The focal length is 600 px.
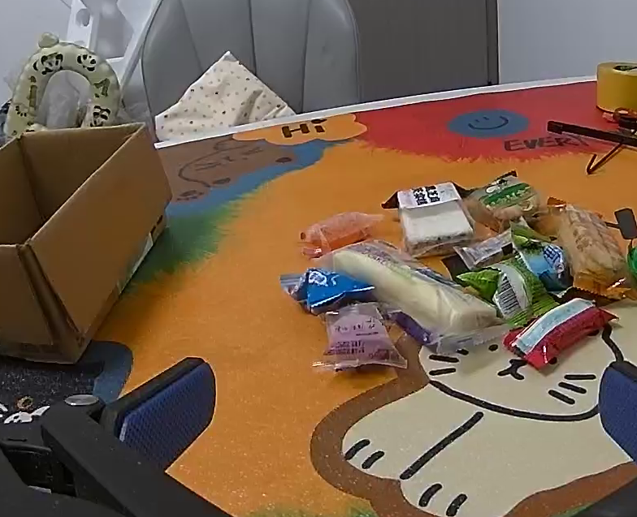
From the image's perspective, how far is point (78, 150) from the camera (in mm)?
539

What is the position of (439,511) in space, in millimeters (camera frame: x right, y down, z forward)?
(55, 124, 274)

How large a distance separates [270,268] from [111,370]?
0.150 metres

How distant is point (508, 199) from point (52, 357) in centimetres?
37.0

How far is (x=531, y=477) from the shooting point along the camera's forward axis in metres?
0.279

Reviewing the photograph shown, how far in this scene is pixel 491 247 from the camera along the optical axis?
42.2 centimetres

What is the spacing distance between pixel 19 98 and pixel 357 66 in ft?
3.950

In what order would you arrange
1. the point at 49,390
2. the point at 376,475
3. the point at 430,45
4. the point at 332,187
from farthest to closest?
1. the point at 430,45
2. the point at 332,187
3. the point at 49,390
4. the point at 376,475

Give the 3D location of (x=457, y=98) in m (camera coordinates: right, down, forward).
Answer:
(0.181, -0.211, 0.771)

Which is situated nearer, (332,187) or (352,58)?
(332,187)

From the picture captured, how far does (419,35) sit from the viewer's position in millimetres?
2128

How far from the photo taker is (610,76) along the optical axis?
2.121 ft

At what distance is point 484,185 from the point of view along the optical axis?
0.550m

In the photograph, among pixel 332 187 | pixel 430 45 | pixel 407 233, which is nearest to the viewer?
pixel 407 233

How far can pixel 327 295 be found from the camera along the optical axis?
0.390 meters

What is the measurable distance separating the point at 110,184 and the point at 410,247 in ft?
0.773

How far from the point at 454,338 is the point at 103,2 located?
197.6 cm

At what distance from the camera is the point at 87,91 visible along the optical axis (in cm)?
182.9

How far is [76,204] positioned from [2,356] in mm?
138

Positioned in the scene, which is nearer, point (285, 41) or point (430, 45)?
point (285, 41)

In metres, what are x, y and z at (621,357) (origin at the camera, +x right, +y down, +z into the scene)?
(0.182, 0.063, 0.336)

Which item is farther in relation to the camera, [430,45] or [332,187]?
[430,45]

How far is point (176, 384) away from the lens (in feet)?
0.402
